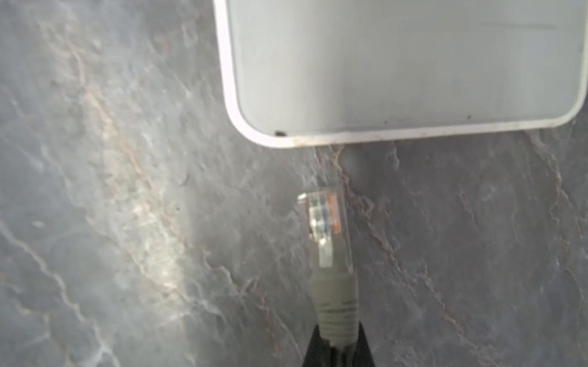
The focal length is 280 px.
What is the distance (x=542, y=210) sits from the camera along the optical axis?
0.341 feet

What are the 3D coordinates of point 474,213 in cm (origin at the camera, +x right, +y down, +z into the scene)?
(7.0, 1.1, 10.0)

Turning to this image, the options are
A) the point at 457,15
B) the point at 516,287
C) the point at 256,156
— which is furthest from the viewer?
the point at 516,287

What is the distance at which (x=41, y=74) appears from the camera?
7.9 centimetres

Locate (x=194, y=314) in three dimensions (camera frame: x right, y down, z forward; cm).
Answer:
(-3.0, 3.9, 9.5)

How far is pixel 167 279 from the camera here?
0.092 metres

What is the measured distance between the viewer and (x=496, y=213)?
0.101 meters

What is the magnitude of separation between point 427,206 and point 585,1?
72mm

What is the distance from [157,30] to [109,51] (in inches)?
0.50

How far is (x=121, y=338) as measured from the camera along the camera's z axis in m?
0.094

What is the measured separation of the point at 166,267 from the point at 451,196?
0.099 metres

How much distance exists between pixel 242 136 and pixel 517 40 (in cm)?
8.1

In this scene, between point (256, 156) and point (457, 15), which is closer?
point (457, 15)

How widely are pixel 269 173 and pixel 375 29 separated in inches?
1.89

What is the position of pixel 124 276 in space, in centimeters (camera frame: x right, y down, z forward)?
(-4.8, 2.5, 9.1)

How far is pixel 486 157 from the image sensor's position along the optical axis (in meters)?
0.096

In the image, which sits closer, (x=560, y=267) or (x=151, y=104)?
(x=151, y=104)

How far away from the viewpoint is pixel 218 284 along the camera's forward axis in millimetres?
94

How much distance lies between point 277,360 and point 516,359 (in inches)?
4.35

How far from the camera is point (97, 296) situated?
3.57 inches

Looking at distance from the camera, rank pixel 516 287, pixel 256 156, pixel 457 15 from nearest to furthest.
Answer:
pixel 457 15 → pixel 256 156 → pixel 516 287

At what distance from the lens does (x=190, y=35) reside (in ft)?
0.263
